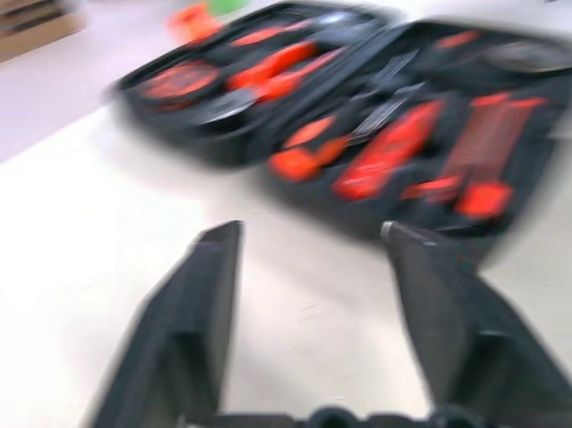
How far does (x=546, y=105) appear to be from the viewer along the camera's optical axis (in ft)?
0.701

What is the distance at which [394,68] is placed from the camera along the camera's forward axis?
0.261 m

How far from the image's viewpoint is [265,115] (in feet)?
0.728

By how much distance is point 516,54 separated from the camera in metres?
0.259

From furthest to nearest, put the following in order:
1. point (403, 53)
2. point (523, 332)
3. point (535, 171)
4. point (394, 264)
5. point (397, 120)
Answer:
point (403, 53) → point (397, 120) → point (535, 171) → point (394, 264) → point (523, 332)

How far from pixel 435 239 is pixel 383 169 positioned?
108mm

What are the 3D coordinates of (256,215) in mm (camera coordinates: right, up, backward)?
(-16, -1, -191)

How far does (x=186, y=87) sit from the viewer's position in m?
0.258

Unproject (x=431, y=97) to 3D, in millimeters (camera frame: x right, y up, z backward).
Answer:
(96, 76, -233)

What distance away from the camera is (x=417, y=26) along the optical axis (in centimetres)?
29.7

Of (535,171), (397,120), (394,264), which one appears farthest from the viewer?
(397,120)

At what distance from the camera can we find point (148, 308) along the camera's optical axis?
7.0cm

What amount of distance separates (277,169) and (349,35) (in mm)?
172

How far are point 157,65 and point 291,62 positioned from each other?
0.110 metres

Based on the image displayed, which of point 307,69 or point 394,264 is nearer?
point 394,264

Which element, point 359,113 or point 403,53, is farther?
point 403,53

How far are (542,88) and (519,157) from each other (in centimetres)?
8.0

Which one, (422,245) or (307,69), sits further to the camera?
(307,69)

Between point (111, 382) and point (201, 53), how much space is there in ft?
0.964

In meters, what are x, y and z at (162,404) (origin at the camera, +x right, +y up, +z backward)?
(-0.023, -0.035, -0.065)

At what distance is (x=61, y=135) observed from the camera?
26.5 centimetres

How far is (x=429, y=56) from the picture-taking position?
266 mm

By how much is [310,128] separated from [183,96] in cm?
9.9
